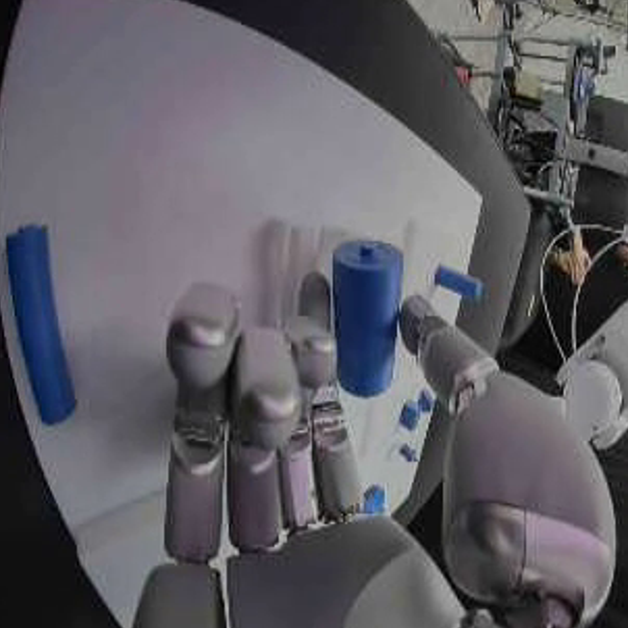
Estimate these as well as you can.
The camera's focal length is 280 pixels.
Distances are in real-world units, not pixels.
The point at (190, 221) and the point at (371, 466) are 25.2 centimeters apart.
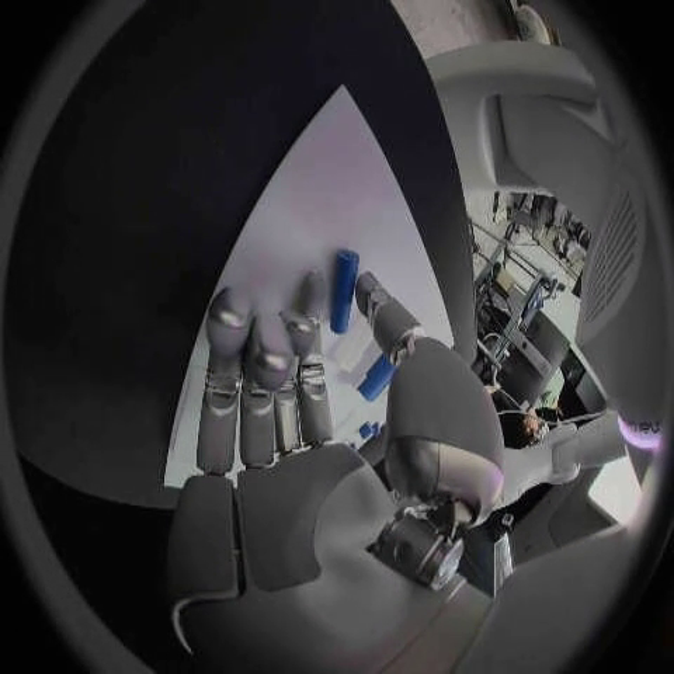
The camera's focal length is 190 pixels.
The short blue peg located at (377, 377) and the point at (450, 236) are 14.2 centimeters apart.
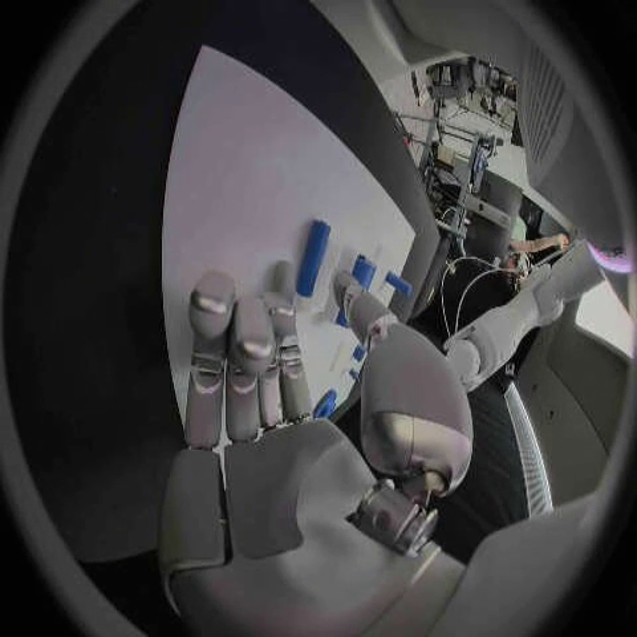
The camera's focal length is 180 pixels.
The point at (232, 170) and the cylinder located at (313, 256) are 7.6 centimeters apart.
